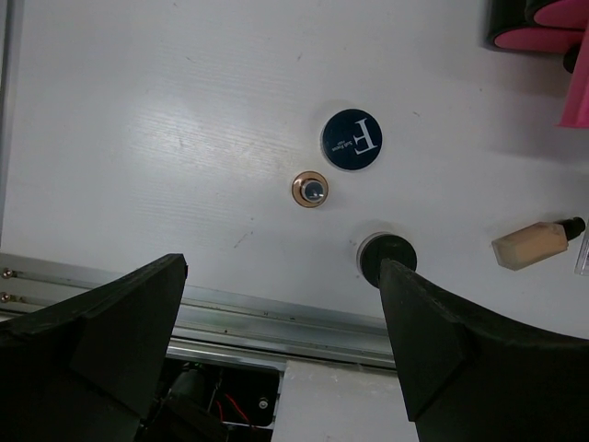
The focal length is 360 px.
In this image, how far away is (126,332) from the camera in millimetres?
99

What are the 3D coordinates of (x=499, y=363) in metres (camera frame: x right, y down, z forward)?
(0.036, 0.024, 0.063)

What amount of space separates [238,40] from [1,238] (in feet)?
1.118

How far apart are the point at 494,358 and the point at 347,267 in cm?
35.7

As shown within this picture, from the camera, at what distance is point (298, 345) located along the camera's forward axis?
441mm

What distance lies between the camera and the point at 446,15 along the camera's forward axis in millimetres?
389

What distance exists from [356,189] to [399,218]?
0.061 meters

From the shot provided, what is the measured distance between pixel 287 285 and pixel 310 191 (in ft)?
0.489

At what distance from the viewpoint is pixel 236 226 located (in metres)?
0.408

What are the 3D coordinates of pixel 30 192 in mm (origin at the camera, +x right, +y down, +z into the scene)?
(-290, -35, 393)

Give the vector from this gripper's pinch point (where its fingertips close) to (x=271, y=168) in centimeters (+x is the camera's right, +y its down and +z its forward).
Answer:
(-2.0, -7.8, 25.2)

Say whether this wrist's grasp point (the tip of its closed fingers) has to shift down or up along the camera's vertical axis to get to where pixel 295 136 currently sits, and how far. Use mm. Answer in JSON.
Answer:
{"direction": "up", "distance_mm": 113}

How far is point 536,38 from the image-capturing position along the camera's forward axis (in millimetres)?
358

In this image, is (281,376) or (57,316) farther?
(281,376)

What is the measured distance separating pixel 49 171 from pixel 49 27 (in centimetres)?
14.9

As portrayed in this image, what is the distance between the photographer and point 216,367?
420mm

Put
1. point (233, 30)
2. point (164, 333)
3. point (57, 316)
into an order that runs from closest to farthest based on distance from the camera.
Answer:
point (57, 316)
point (164, 333)
point (233, 30)

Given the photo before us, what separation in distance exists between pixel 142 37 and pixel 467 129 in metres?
0.369

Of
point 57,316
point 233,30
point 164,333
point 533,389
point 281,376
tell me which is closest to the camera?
point 533,389

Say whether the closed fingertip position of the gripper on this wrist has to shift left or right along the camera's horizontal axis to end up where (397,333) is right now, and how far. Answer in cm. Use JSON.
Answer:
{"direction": "right", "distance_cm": 4.1}

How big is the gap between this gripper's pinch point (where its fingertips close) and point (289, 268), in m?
0.270

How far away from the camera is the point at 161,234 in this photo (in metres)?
0.406

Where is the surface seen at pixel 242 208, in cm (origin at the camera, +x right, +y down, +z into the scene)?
(-5.8, -1.8, 40.6)

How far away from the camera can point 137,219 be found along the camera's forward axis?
402 mm

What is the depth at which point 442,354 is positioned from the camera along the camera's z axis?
87 mm

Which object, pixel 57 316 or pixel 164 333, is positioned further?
pixel 164 333

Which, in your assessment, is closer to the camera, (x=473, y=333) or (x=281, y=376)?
(x=473, y=333)
